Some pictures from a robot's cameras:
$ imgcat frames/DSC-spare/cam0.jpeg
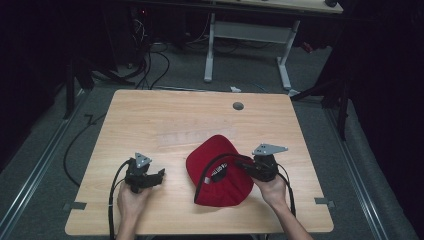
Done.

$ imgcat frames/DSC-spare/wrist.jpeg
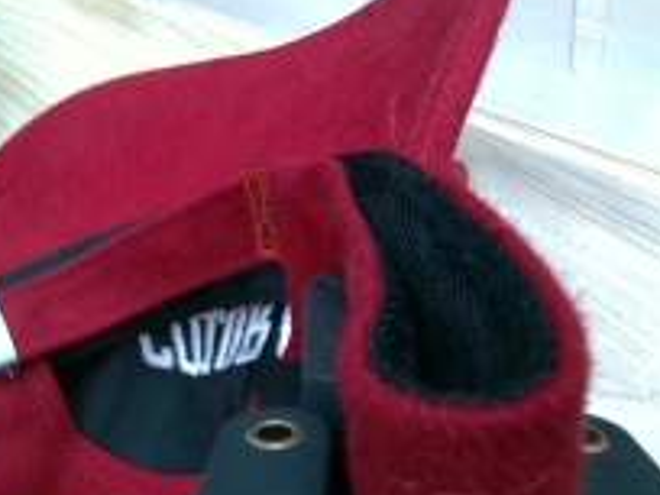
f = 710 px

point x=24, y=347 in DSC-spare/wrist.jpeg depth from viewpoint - 17.2 centimetres.
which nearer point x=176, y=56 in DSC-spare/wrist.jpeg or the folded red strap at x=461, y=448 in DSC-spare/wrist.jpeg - The folded red strap at x=461, y=448 in DSC-spare/wrist.jpeg.
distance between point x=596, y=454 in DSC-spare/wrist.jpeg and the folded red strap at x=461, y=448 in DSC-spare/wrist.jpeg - 3.2 centimetres.
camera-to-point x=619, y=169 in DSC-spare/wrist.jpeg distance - 23.6 centimetres.
